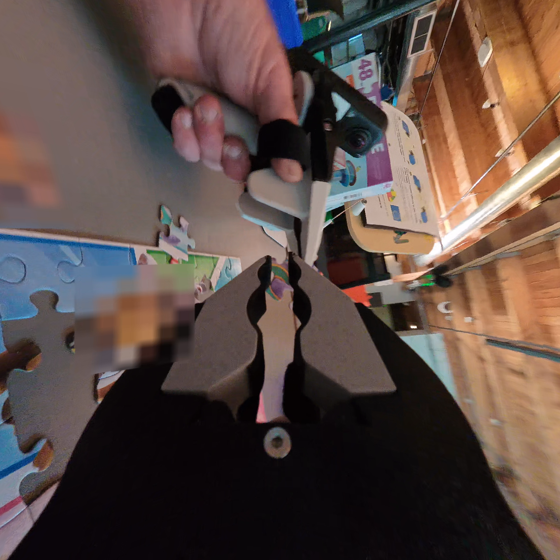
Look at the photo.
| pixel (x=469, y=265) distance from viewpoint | 4.8 meters |
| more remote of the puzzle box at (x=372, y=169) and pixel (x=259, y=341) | The puzzle box at (x=372, y=169) |
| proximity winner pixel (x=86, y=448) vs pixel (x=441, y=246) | Pixel (x=86, y=448) |
